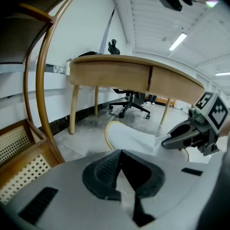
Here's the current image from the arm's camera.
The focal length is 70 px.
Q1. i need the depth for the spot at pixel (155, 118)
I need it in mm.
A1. ~937 mm

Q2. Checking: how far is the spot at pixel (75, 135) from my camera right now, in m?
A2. ~0.426 m

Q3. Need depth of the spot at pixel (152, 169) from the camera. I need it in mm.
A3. ~45 mm

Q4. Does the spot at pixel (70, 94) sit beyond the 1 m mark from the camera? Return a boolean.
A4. false

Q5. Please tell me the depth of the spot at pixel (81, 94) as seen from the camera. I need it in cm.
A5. ~59.6 cm

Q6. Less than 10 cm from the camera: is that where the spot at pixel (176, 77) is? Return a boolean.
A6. false

